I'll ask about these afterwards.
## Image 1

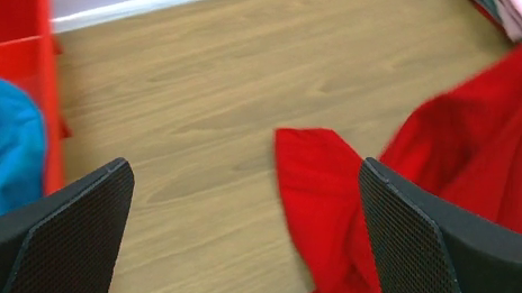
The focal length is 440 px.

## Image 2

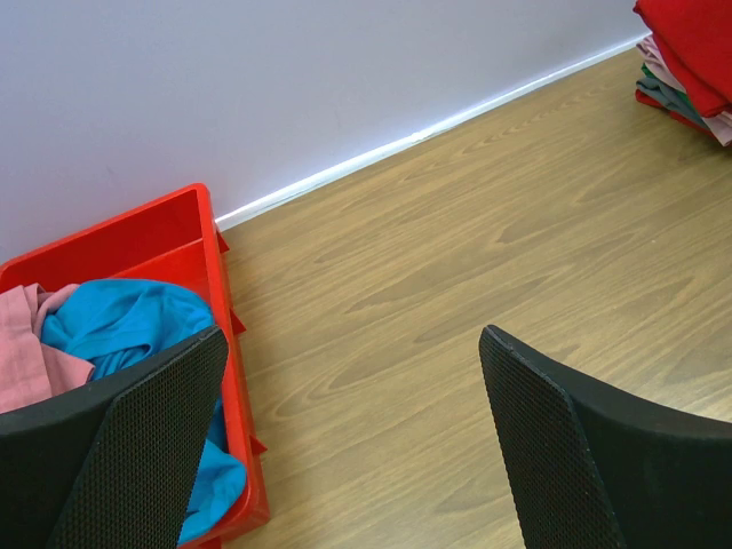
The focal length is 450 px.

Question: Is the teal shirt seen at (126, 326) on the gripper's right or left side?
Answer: left

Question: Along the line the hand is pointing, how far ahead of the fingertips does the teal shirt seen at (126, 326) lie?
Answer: 14.4 cm

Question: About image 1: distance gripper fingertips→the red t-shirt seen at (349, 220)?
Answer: 31.6 cm

